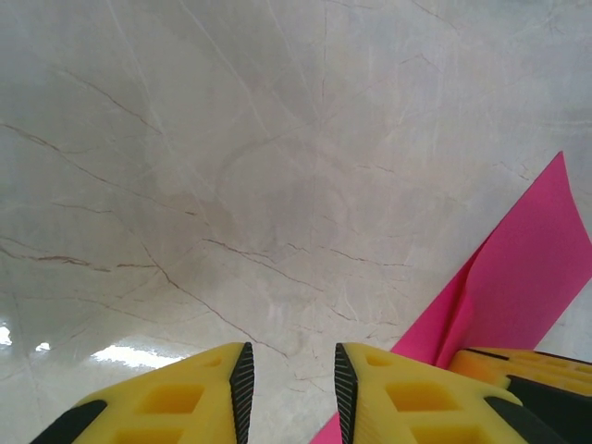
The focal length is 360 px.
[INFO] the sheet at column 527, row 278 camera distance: 20cm
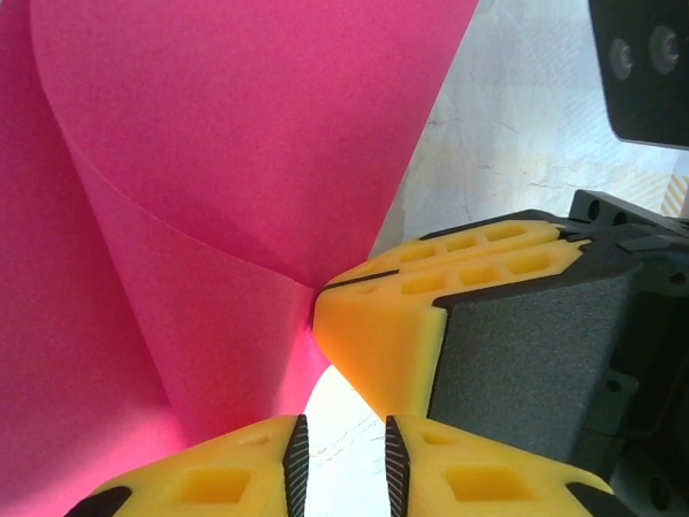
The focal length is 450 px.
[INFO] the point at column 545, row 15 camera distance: 17cm
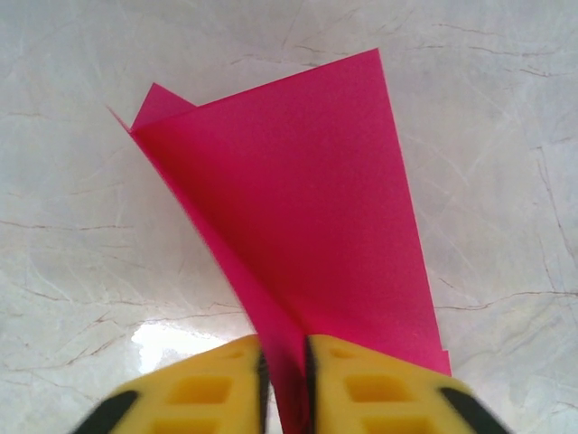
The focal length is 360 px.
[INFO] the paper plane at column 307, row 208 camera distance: 11cm
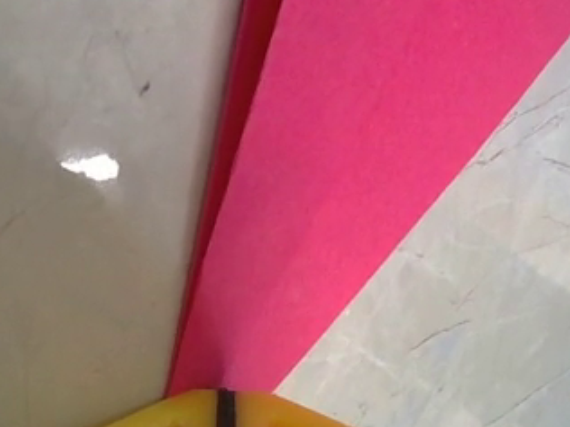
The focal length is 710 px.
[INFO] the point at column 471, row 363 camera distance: 15cm
